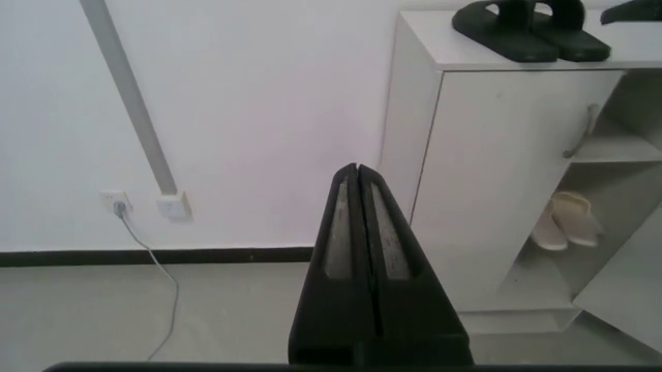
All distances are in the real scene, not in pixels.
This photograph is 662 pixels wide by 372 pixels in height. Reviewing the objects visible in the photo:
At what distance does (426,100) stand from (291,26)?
293mm

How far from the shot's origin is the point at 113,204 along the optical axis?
79.4 centimetres

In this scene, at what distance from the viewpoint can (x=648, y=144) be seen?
22.08 inches

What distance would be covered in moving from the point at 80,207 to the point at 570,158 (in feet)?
3.248

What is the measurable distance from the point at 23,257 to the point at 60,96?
545 mm

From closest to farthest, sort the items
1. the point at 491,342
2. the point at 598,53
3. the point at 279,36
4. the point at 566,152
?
the point at 598,53 → the point at 566,152 → the point at 279,36 → the point at 491,342

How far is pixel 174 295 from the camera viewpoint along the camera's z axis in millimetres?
870

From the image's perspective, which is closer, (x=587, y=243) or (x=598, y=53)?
(x=598, y=53)

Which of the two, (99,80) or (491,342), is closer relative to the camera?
(99,80)

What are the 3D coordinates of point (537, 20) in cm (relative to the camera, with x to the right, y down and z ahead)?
(28.5, -23.1, 45.6)

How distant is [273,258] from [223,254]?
5.21 inches

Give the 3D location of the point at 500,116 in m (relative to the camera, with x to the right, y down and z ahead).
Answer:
(0.212, -0.091, 0.415)

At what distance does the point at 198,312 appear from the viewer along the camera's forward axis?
839mm

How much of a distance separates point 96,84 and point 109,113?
0.188ft

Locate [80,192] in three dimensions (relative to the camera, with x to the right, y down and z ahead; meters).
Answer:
(-0.569, 0.006, 0.777)

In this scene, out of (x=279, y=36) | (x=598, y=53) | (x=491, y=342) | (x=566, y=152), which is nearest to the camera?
(x=598, y=53)

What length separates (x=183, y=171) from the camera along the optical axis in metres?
0.746

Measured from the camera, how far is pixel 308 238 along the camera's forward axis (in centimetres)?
89.0

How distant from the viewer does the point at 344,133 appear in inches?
27.63

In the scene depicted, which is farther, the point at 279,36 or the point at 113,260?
the point at 113,260

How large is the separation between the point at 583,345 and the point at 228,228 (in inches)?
36.00

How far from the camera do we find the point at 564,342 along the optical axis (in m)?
0.810

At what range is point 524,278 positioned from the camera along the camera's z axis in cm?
78.1
